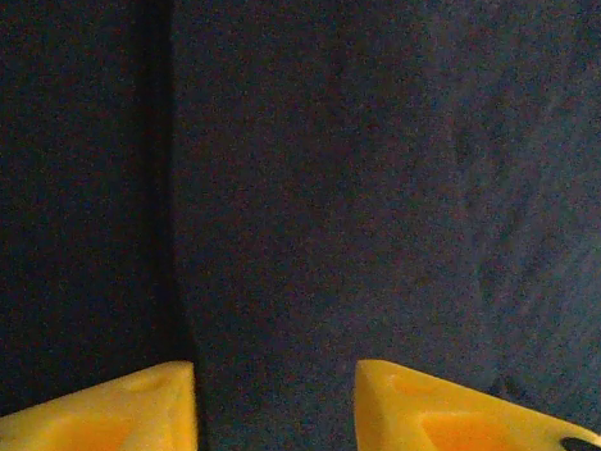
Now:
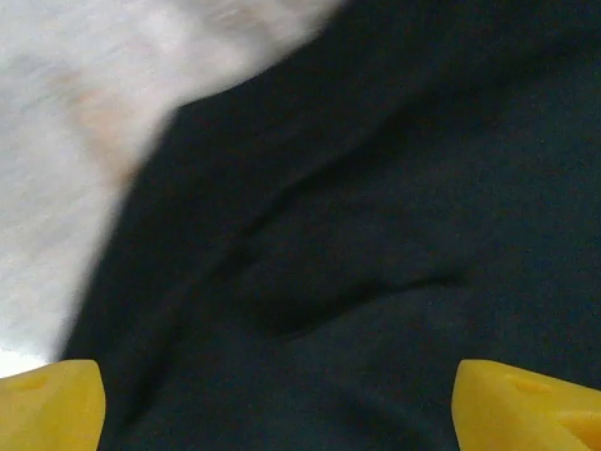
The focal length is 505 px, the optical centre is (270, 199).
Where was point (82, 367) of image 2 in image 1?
on the gripper
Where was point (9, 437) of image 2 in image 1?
on the gripper
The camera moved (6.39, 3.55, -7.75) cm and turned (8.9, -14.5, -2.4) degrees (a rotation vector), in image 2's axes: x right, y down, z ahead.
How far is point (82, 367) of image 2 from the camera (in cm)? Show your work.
Same point in image 1: it moves with the camera, so can't triangulate
Depth ~ 8.6 cm
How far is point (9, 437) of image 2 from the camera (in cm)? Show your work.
Same point in image 1: it moves with the camera, so can't triangulate
Depth ~ 6.4 cm
